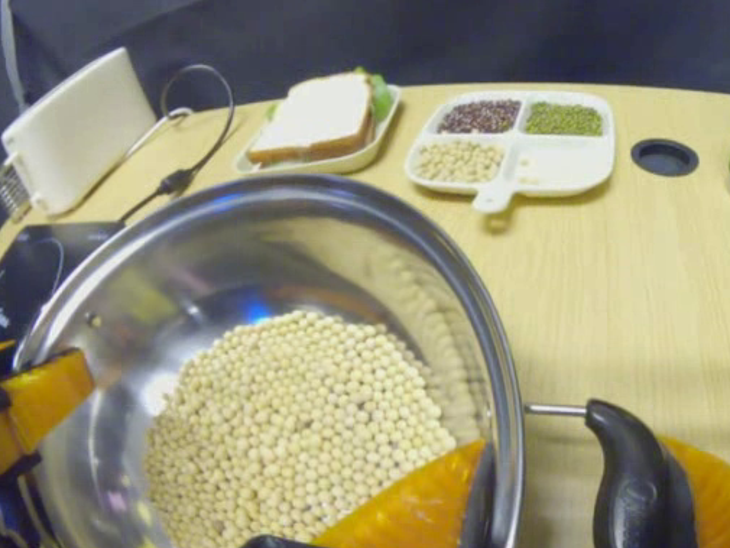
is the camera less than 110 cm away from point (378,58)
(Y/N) Y.
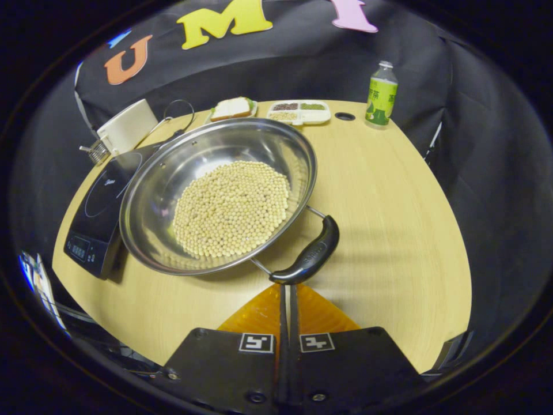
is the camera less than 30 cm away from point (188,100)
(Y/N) N.
